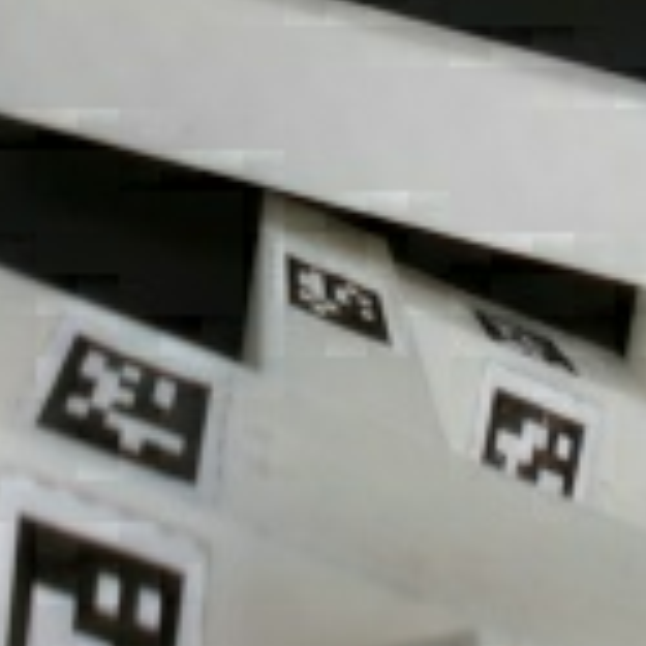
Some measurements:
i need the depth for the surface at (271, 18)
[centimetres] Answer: 16.0cm.
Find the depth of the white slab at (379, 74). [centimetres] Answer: 16.3cm.
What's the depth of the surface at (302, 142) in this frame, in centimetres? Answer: 16.4cm.
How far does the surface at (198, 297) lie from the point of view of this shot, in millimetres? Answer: 195mm.
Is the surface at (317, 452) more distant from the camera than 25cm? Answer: No.
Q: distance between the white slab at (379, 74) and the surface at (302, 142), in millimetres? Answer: 17mm.
